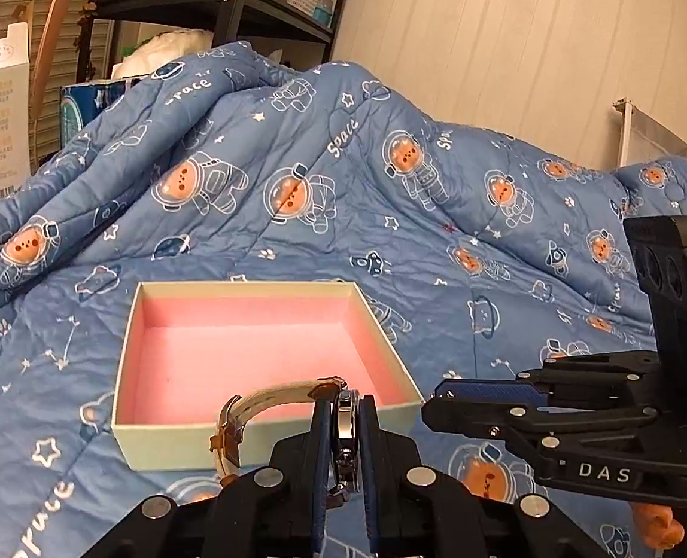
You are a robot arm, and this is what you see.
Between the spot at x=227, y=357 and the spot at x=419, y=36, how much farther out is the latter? 87.8 cm
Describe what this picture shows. Black gripper jaws hold a wristwatch in front of an open, pink-lined box on a blue space-themed quilt, with another black gripper at the right.
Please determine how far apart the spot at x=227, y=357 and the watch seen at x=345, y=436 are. 21.8 cm
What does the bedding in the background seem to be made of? Quilted fabric
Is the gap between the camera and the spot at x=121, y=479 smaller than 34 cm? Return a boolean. true
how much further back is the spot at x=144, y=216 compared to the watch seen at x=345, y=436 27.7 cm
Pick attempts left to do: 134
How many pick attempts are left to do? There are 134 pick attempts left to do.
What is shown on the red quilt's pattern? The quilt is blue, with a space pattern.
